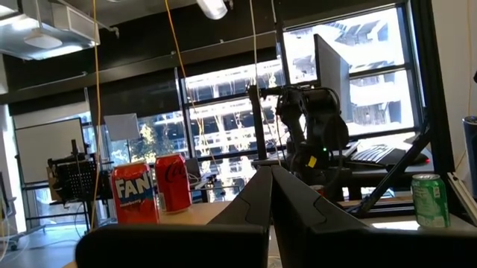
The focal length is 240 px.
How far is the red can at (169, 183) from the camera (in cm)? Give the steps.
True span ≈ 6.1 cm
Edge pixels: (158, 185), (188, 181)
Span in pixels = √((188 - 158)² + (185 - 181)²) = 30 px
Distance = focal length · true span / span in pixels = 240 · 6.1 / 30 = 48.8 cm
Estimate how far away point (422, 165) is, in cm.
92.3
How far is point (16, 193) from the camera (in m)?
3.205
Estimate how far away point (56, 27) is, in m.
2.617
